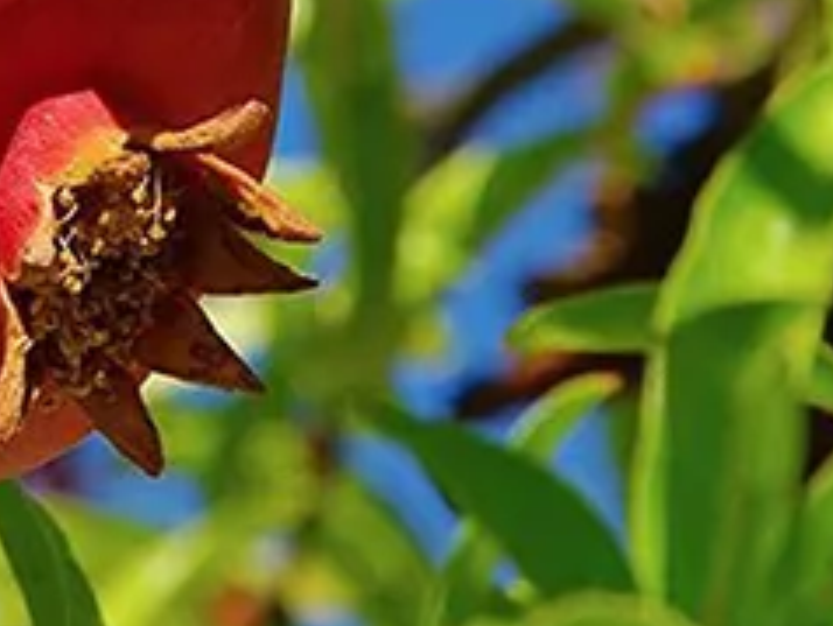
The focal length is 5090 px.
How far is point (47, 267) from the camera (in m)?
0.465
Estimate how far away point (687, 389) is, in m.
0.628
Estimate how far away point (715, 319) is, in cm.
62.7
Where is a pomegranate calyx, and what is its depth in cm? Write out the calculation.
Position in the image: (141, 281)
Endpoints: (5, 442), (267, 113)
Apparent size = √((267 - 5)² + (442 - 113)²) = 421 px
True size ≈ 4.0 cm
Distance = focal length × true size / apparent size = 5090 × 4.0 / 421 = 48.4 cm
